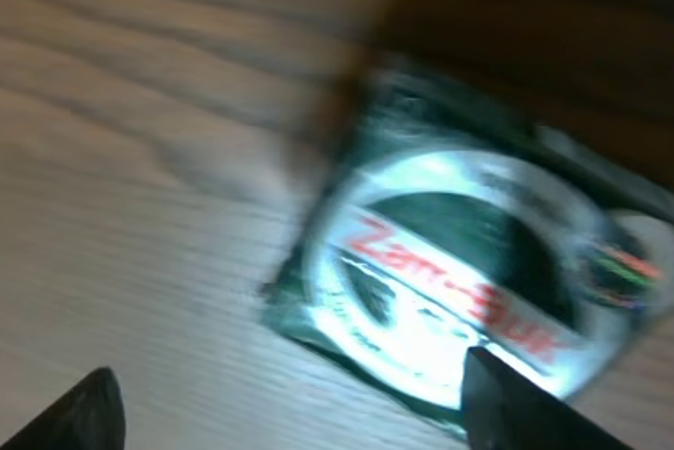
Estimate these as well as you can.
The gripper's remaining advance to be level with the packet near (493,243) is 0.3 inches.
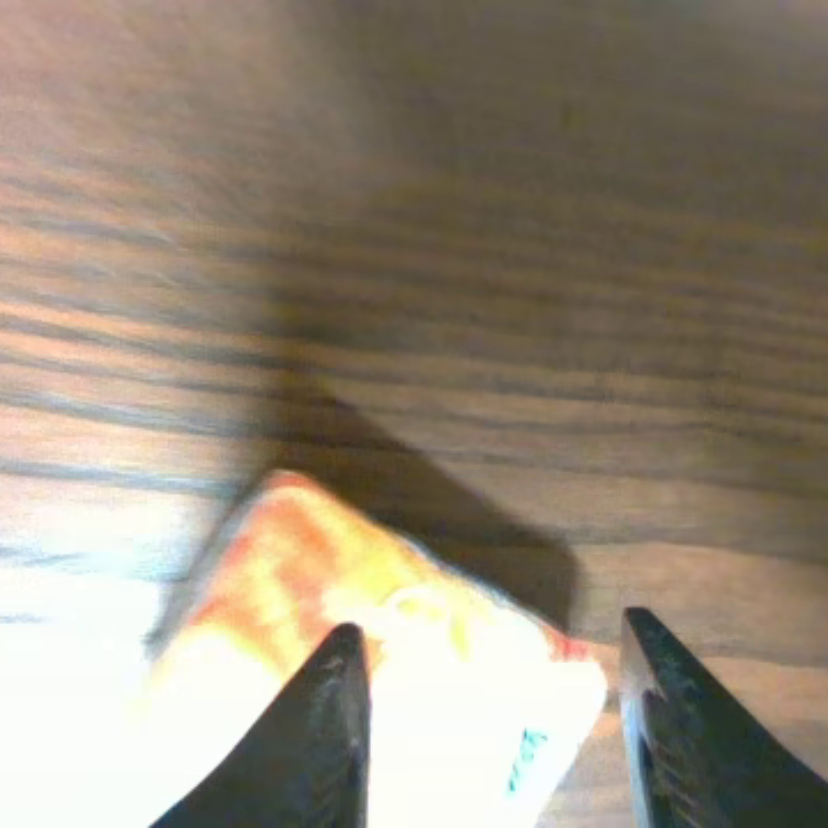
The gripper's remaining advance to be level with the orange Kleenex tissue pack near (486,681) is 1.1 inches.
